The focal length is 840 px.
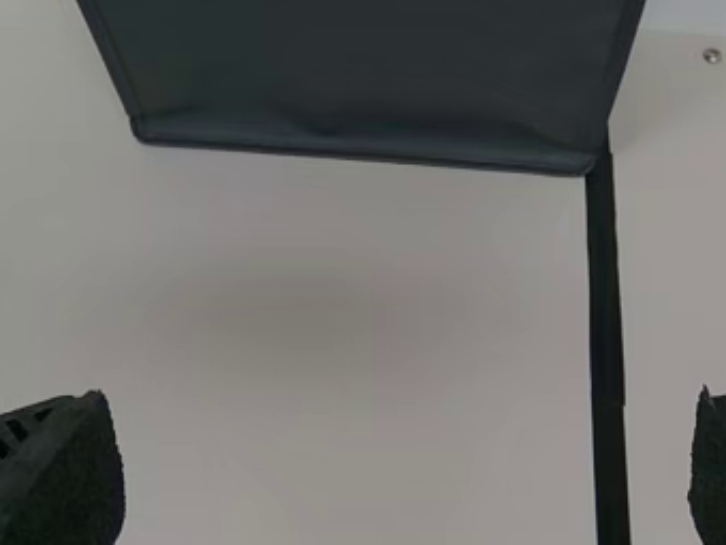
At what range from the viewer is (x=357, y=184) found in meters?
0.54

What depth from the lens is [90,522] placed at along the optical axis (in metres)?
0.11

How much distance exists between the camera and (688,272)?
49.8 cm

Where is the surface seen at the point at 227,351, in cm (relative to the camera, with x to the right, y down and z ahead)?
(-7.5, 4.5, 48.3)

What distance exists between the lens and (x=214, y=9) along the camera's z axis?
46.8cm

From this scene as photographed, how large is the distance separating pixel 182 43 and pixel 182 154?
0.271ft

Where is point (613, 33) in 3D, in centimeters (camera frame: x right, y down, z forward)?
(13.5, -12.8, 45.2)

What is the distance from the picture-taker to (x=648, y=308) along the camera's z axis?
1.595 feet

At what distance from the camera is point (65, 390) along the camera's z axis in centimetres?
47.6

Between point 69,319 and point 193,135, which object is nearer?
point 69,319

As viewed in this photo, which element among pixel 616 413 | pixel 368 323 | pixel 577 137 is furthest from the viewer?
pixel 577 137

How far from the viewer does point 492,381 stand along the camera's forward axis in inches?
18.37

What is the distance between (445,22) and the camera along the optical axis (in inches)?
18.10

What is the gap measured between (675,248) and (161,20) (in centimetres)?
32.3

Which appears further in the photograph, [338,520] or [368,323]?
[368,323]

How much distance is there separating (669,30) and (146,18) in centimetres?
36.0

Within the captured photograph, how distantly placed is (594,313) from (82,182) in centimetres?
32.3

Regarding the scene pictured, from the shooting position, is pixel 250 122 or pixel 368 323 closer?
pixel 368 323

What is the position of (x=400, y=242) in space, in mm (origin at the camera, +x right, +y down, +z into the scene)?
(24, -17, 516)

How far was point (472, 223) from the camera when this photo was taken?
0.52 m

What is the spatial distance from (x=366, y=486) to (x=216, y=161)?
0.761 ft

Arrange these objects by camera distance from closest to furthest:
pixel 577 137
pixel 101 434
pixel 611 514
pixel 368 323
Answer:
pixel 101 434 < pixel 611 514 < pixel 368 323 < pixel 577 137

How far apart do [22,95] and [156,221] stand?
0.14 meters
